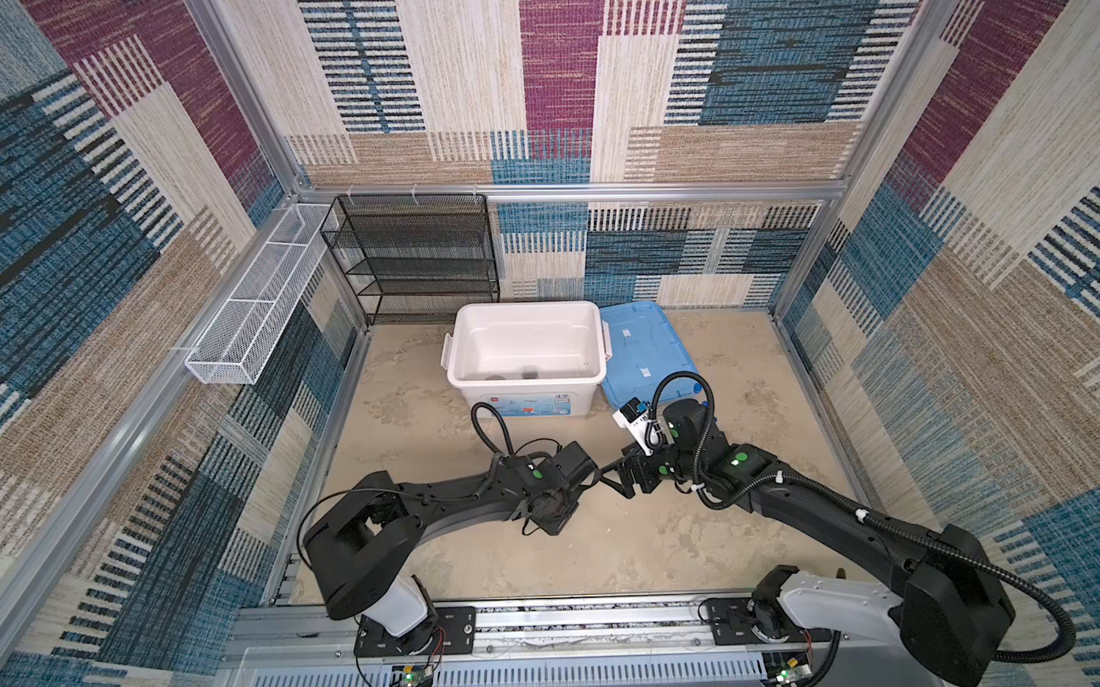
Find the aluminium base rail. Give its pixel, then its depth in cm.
(727, 642), 72.6 cm
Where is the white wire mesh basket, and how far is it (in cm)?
(239, 343), 71.7 cm
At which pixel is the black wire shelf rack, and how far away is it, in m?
(404, 258), 1.122 m
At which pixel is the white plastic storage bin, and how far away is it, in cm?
(513, 358), 112.0 cm
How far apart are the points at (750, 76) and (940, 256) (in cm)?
46.8
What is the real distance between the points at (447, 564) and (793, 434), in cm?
79.9
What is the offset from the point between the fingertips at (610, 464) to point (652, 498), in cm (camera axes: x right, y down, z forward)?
5.7, 3.5, -9.1
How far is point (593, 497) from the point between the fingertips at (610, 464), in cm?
15.1
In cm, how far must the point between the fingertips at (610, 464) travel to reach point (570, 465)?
15.9
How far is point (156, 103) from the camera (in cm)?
63.0
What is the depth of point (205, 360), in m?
0.663
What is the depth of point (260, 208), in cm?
86.0
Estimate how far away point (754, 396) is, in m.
1.059
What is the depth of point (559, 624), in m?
0.759
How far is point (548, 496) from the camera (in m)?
0.618
